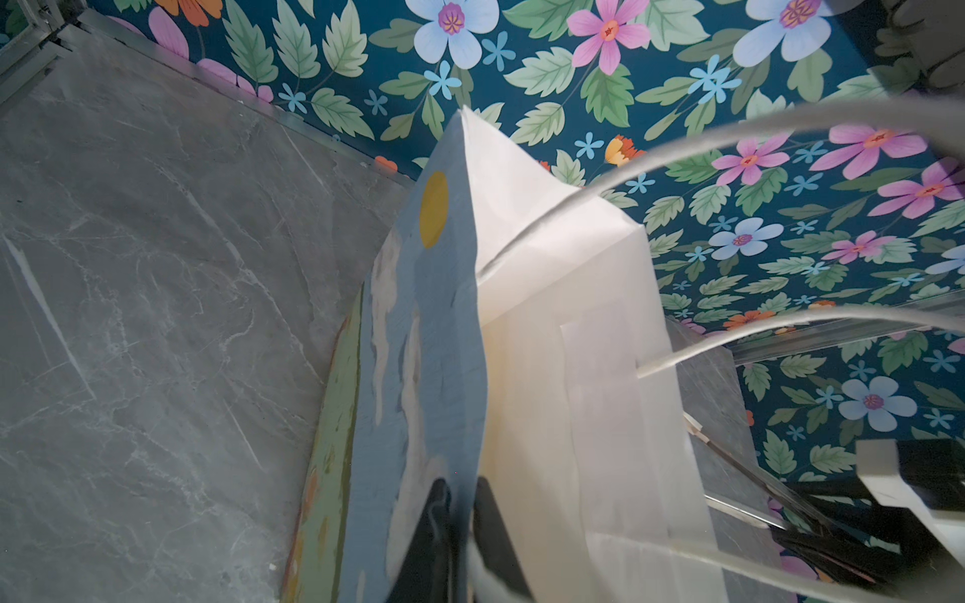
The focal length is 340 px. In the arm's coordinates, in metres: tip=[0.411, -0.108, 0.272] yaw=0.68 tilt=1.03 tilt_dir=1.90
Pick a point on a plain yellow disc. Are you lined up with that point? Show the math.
Plain yellow disc: pixel (433, 214)
Where the gripper would land if lowered straight down: (315, 493)
Error right in the image ≈ -0.007 m (as if seen from straight overhead; perspective puts the point's pixel right of the landing spot)
Error up in the image ≈ 0.100 m
Image right, in the arm's axes = (cos(yaw), sin(yaw)) = (cos(0.68), sin(0.68)) = (0.778, 0.629)
Image up, in the arm's axes = (-sin(yaw), cos(yaw)) = (-0.629, 0.778)
Move = error right × image right + error up × image up = -0.007 × (0.778, 0.629) + 0.100 × (-0.629, 0.778) = (-0.068, 0.073) m
Goal = tip + move = (0.411, -0.108) + (-0.068, 0.073) = (0.343, -0.035) m
Distance to move = √((-0.068)² + 0.073²) = 0.100 m
Lined up (within 0.02 m)? 0.100 ≥ 0.02, so no
